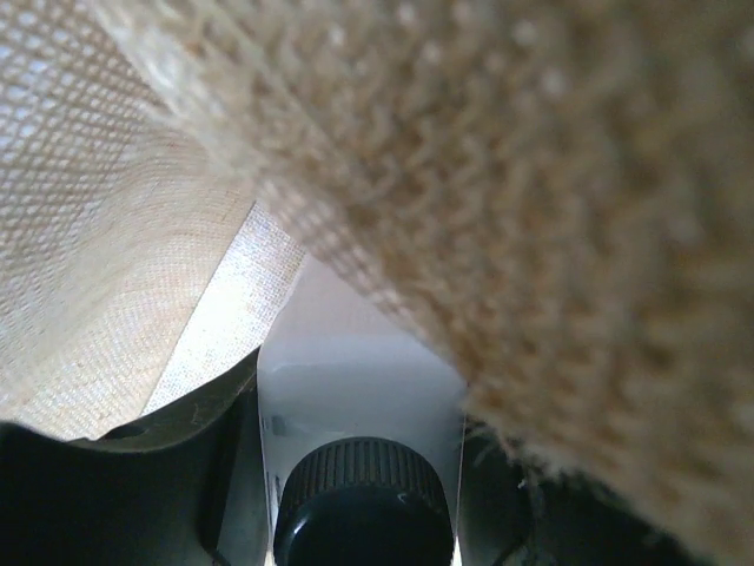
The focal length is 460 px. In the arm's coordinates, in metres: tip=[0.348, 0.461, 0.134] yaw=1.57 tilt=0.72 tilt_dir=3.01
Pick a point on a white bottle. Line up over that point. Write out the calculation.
White bottle: at (354, 389)
Going straight down, the gripper lands at: (363, 343)
Error right in the image ≈ -0.007 m
Error up in the image ≈ 0.004 m
Image right, in the arm's axes = (cos(yaw), sin(yaw)) = (cos(1.57), sin(1.57)) = (0.001, 1.000)
Image up, in the arm's axes = (-sin(yaw), cos(yaw)) = (-1.000, 0.001)
Move = error right × image right + error up × image up = -0.007 × (0.001, 1.000) + 0.004 × (-1.000, 0.001) = (-0.004, -0.007) m
New position = tip + move = (0.348, 0.461) + (-0.004, -0.007) = (0.344, 0.454) m
Distance to move = √((-0.004)² + (-0.007)²) = 0.008 m
Already lined up (within 0.02 m)? 0.008 < 0.02, so yes
